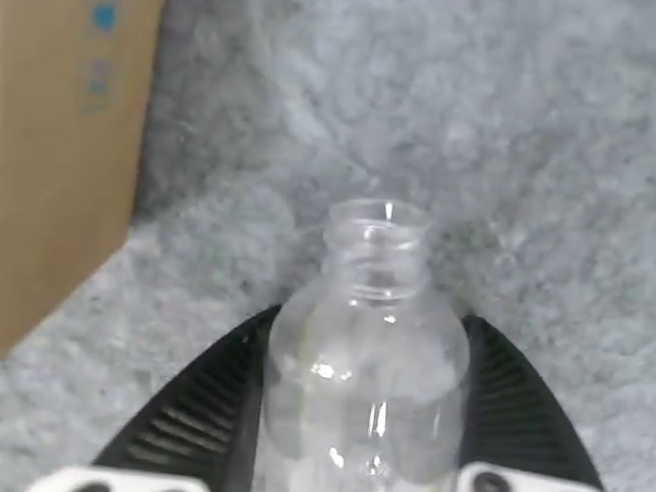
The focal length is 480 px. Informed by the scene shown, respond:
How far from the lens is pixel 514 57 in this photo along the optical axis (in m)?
0.107

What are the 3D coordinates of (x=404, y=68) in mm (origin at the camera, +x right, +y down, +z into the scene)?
(17, -40, 109)

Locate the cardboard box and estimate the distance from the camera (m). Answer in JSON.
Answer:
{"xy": [62, 152], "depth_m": 0.085}

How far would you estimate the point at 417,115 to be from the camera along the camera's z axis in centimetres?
11.3

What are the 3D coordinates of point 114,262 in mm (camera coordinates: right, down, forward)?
(-55, 4, 126)

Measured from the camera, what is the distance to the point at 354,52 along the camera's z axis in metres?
0.108

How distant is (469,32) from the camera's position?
106 mm

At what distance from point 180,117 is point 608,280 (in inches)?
4.53

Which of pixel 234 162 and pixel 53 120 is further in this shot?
pixel 234 162

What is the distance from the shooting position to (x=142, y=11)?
99 mm

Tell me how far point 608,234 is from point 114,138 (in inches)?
4.67

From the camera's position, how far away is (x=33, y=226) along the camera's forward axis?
0.082m

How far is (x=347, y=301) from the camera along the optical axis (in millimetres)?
115

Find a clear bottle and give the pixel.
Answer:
(369, 334)

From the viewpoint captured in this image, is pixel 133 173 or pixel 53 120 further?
pixel 133 173

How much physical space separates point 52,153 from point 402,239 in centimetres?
7.6

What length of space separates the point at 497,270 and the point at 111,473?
0.097 metres

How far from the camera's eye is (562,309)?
0.425 feet
